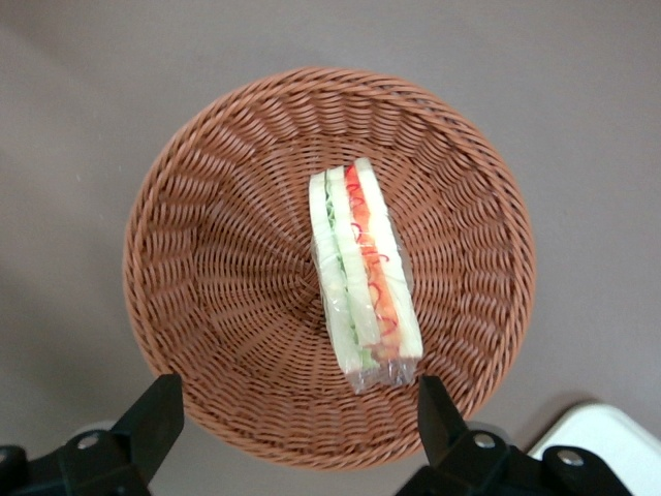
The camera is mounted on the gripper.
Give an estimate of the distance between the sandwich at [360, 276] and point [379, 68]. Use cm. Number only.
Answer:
17.9
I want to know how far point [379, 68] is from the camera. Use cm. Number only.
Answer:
31.4
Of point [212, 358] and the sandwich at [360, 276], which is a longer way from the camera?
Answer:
point [212, 358]
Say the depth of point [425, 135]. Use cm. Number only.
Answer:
28.1
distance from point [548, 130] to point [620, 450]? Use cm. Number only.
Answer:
29.1
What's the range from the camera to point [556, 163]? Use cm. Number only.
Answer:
32.4
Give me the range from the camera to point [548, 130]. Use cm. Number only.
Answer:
32.0
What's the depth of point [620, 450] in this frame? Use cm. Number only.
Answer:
36.0
